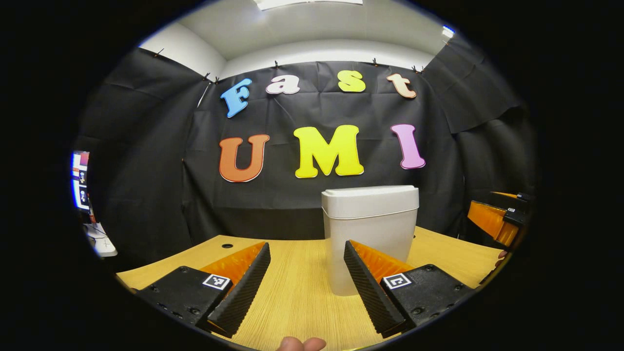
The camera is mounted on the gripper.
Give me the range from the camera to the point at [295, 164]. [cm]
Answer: 71.7 cm
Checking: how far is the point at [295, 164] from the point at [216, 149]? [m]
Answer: 0.434 m
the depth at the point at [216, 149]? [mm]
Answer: 694 mm
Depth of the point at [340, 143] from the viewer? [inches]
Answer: 28.6 in
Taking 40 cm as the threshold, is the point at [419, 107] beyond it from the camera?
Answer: yes
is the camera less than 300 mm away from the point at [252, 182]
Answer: no
